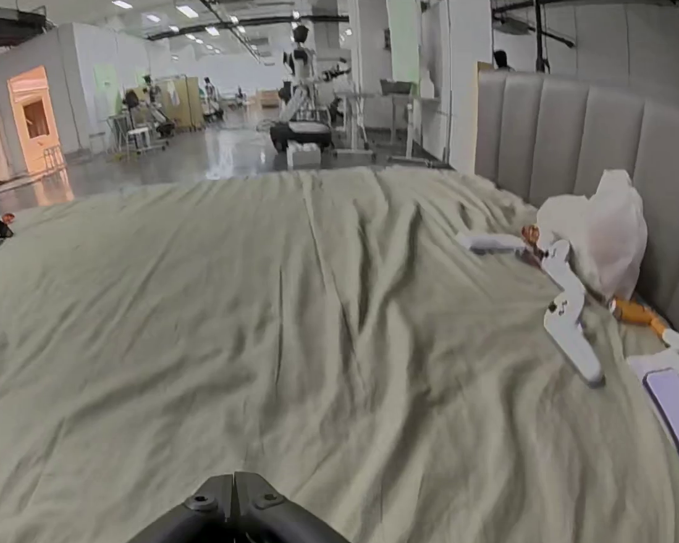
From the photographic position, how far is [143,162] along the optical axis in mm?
4221

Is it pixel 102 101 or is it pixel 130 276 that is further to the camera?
pixel 102 101

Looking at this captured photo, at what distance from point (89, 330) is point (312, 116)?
437.0cm

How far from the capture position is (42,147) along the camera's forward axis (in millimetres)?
5021

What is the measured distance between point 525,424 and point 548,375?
87mm

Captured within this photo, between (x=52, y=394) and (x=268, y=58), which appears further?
(x=268, y=58)

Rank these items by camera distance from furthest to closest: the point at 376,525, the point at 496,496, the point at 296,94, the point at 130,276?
1. the point at 296,94
2. the point at 130,276
3. the point at 496,496
4. the point at 376,525

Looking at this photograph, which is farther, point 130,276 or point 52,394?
point 130,276

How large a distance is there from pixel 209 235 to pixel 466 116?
2.914 m

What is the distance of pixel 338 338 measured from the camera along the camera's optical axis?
0.372 meters

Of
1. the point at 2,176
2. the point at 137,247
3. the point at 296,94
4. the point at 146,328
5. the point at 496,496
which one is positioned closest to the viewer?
the point at 496,496

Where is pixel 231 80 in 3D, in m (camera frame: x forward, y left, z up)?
(6.131, 1.849, 3.832)

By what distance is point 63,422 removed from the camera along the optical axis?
22.8 centimetres

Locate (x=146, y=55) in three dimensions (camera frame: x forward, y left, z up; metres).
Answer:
(5.641, 3.525, 4.648)

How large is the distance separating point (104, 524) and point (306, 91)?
13.991ft

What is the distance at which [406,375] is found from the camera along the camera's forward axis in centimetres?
32.9

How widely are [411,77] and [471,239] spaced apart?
3.623 m

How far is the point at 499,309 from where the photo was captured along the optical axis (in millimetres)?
444

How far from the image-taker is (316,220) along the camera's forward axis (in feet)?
2.199

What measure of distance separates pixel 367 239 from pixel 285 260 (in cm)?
15.1

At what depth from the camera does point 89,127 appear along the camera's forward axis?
5.159 m

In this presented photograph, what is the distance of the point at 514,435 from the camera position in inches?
10.68

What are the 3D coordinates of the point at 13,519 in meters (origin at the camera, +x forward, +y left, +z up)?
(0.134, 0.237, -0.187)
